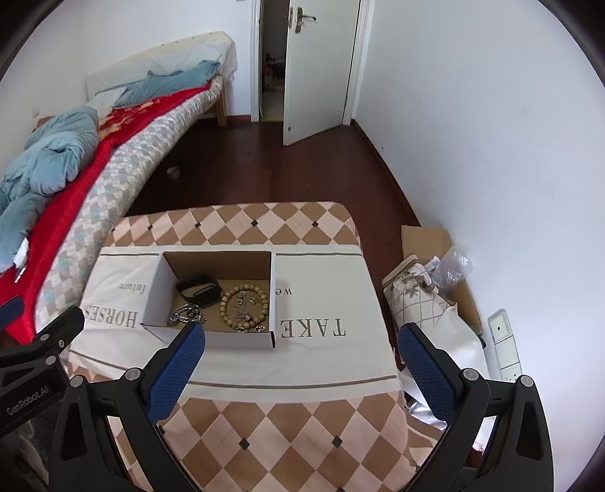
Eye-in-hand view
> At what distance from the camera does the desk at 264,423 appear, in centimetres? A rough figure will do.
Close to 25 centimetres.
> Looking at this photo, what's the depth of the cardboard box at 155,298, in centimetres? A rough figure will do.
About 29 centimetres from the camera.
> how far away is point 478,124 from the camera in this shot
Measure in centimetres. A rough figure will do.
55 centimetres from the camera.
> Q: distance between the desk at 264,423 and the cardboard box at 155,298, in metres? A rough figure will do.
It comes to 0.23 metres.
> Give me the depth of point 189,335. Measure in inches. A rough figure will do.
Maybe 4 inches.
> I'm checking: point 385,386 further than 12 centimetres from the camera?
yes
